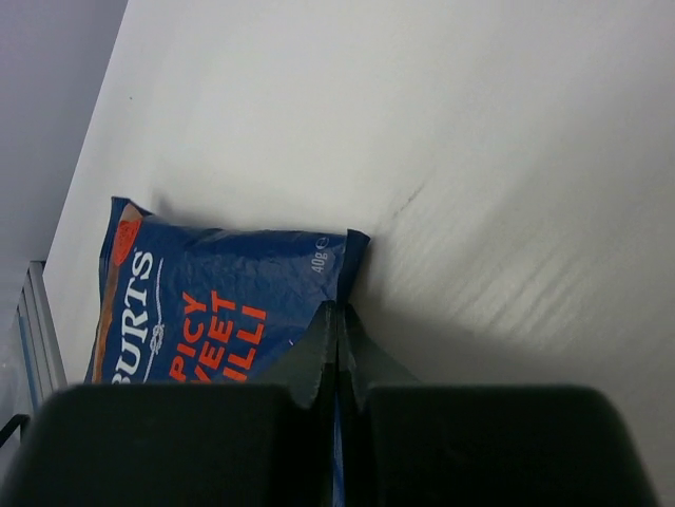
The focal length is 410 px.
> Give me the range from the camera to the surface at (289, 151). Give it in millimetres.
~183 millimetres
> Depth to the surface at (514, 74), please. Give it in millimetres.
~119 millimetres
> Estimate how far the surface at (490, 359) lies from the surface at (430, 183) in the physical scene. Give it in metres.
~0.06 metres
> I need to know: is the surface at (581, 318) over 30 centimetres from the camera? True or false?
false
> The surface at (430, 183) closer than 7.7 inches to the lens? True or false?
true
